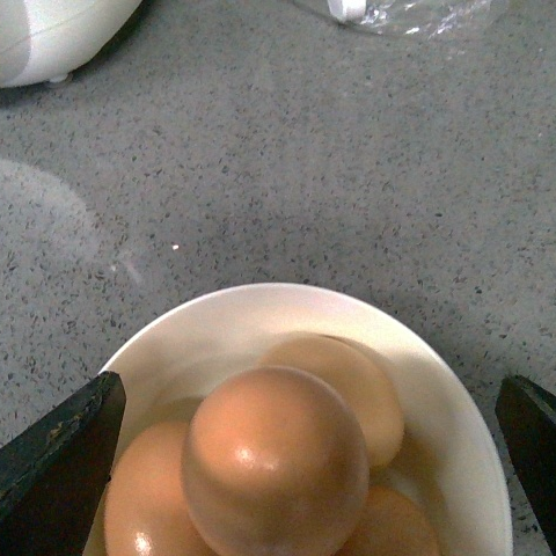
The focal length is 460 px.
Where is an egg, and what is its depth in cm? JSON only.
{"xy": [275, 468], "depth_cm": 8.5}
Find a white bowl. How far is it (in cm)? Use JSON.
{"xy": [210, 338], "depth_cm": 15.0}
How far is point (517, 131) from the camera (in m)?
0.243
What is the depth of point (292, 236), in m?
0.214
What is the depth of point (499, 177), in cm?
22.6
